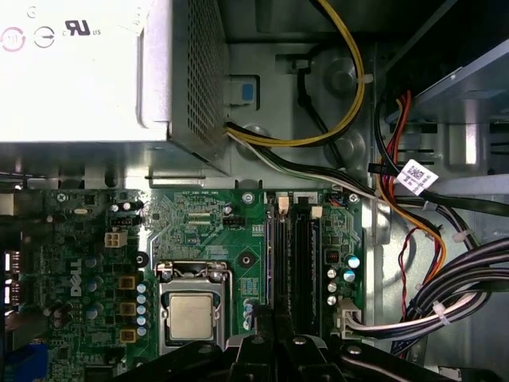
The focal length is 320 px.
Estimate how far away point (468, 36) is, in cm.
13.5
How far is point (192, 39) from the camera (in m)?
0.10
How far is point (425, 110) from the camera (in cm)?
18.9
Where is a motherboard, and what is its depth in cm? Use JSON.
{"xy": [124, 276], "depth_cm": 21.3}
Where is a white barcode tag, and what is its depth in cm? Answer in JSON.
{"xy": [414, 177], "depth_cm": 13.8}
